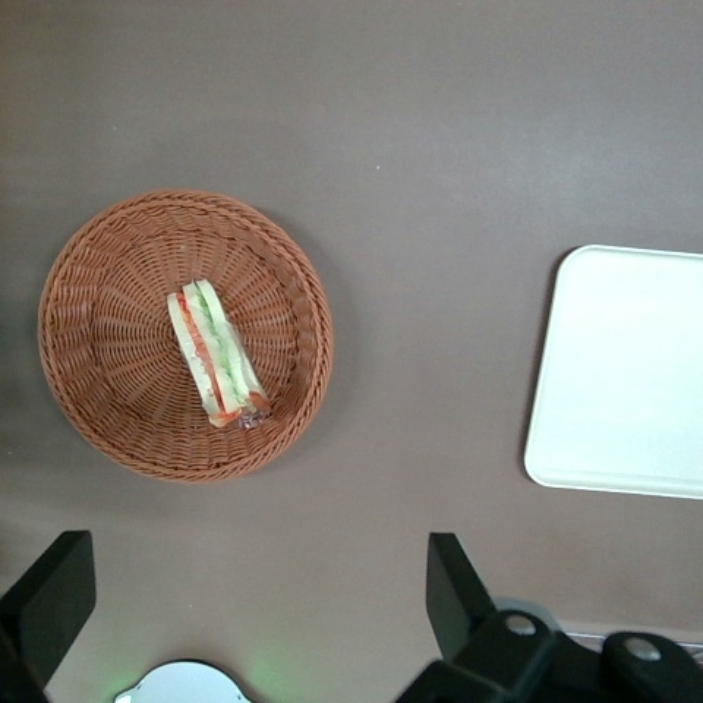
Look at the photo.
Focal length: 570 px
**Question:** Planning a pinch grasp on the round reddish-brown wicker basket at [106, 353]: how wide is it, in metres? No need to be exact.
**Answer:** About 0.29 metres, judging by the image.

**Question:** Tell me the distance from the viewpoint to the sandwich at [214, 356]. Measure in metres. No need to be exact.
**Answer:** Close to 0.52 metres.

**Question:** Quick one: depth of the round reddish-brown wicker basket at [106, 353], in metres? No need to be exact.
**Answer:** It's roughly 0.61 metres from the lens.

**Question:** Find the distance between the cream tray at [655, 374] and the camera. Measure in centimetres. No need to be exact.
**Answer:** Maybe 60 centimetres.

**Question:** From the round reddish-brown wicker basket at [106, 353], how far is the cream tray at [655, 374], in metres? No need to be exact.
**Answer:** It comes to 0.59 metres.

